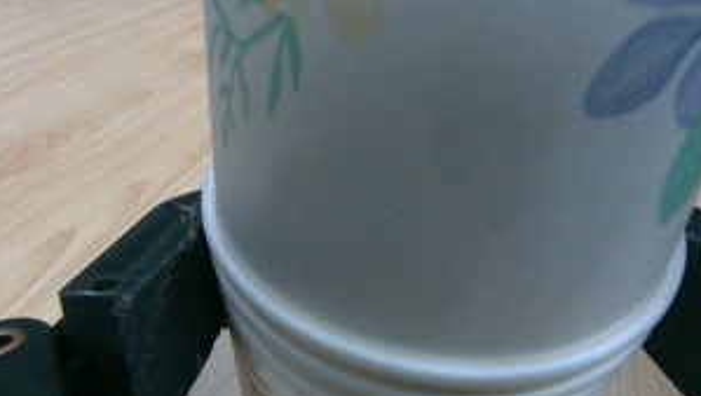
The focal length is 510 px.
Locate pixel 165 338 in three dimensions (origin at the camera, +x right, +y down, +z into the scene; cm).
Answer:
(-2.6, 2.0, 7.3)

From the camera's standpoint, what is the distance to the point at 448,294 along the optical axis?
5.2 cm

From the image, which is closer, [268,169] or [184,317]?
[268,169]

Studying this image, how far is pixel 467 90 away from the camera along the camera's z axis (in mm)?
40

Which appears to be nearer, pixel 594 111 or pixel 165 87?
pixel 594 111

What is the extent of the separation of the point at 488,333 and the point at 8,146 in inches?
10.41

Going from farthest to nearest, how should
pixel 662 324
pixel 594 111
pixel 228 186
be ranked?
pixel 662 324 > pixel 228 186 > pixel 594 111

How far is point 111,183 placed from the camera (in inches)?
9.04

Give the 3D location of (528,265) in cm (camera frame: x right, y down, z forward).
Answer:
(1.8, 0.7, 4.9)

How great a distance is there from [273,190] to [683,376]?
74 millimetres

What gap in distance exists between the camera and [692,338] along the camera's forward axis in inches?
3.06

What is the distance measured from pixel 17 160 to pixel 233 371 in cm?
15.6

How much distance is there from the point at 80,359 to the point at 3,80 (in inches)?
11.35

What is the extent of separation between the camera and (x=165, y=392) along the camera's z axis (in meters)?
0.07

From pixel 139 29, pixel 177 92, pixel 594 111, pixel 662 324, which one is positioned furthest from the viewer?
pixel 139 29

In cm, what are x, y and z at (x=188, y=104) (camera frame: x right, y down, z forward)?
(-8.8, -5.1, 28.3)

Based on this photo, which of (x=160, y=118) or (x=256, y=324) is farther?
(x=160, y=118)

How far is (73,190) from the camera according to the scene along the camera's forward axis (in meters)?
0.23

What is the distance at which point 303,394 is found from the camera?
0.07 meters

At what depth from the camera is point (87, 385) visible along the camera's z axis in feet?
0.22

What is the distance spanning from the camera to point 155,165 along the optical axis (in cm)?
24.2

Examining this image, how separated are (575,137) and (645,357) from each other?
172 millimetres

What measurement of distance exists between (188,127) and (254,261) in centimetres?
22.0
